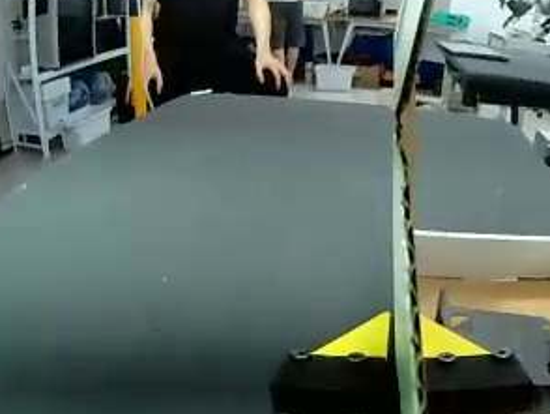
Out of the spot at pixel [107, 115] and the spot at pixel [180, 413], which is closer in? spot at pixel [180, 413]
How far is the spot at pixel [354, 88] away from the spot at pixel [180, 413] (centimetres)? 415.6
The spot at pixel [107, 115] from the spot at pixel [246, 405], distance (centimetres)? 314.0
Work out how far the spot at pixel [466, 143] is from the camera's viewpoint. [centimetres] 51.7
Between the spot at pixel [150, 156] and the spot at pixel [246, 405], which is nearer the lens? spot at pixel [246, 405]
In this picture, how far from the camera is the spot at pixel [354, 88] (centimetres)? 402.2
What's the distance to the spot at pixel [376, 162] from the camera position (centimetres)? 46.8
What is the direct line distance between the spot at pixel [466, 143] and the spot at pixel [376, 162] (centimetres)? 16.3
